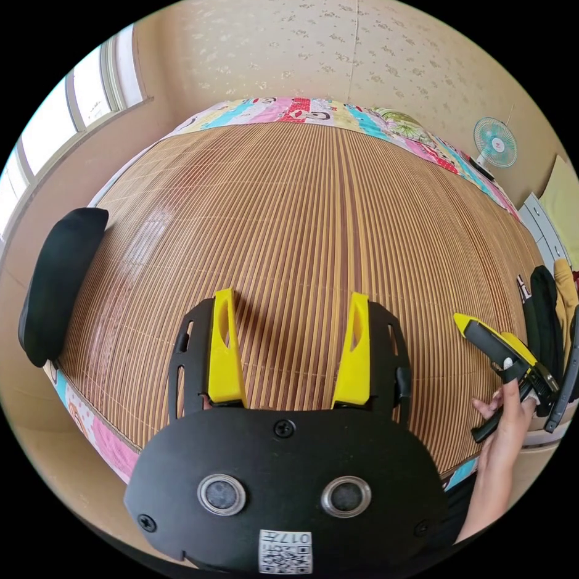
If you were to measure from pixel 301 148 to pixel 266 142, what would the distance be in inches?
3.95

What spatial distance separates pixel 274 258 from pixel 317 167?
0.25 metres

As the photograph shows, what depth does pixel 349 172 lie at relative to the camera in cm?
30.5

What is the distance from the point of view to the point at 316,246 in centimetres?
21.6

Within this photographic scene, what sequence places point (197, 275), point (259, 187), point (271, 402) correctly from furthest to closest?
point (259, 187) → point (197, 275) → point (271, 402)

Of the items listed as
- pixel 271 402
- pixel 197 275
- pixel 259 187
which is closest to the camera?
pixel 271 402

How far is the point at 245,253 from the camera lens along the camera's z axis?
210 mm

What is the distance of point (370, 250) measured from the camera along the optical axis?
0.22 meters

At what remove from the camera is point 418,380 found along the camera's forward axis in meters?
0.14

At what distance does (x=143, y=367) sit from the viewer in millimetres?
147

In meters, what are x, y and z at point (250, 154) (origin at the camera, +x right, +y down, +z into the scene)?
(-0.091, -0.315, 0.332)

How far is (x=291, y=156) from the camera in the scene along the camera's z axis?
326 millimetres

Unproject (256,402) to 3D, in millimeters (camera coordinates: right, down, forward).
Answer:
(-30, 102, 136)

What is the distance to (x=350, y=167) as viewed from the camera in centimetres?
31.6

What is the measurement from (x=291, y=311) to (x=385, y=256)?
14.9 centimetres

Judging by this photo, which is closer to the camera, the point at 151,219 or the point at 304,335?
the point at 304,335

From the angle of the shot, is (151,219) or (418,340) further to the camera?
(151,219)

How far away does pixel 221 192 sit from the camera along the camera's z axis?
0.27 metres

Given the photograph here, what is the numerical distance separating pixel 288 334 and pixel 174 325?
13.0cm

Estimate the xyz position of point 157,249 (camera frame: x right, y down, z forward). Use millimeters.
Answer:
(-199, -61, 215)

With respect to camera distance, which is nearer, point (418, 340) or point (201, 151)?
point (418, 340)

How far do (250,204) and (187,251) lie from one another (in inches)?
4.66

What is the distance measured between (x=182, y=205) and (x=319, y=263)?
261mm
